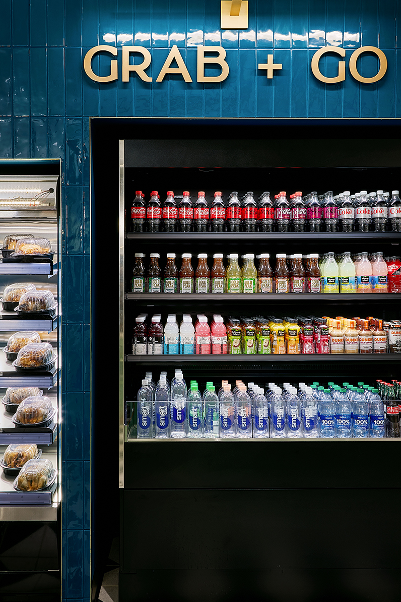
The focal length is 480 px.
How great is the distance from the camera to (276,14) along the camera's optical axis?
2.62 metres

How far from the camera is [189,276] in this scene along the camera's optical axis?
3.01 m

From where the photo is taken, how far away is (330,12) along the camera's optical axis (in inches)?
104

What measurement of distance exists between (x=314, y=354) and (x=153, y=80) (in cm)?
185

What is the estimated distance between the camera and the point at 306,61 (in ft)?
8.72

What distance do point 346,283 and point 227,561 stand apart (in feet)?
5.83

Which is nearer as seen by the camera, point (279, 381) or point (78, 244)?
point (78, 244)

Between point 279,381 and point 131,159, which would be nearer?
point 131,159

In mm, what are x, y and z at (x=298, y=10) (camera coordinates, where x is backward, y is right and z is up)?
(-2624, 555, 1635)

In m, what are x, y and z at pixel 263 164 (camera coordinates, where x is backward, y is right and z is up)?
(-2.74, 0.36, 0.79)

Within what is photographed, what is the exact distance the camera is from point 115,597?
2942mm

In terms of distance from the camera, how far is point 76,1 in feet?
8.38

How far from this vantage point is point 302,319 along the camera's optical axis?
3.15 meters

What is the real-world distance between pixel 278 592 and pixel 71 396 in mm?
1646

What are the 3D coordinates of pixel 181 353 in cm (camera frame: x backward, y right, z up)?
(-293, -12, -32)

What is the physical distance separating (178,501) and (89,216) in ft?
5.59

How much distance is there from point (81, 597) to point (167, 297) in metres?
1.74

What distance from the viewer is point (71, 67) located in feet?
8.48

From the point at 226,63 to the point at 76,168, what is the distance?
1.03 meters

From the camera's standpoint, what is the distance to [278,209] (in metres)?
2.94
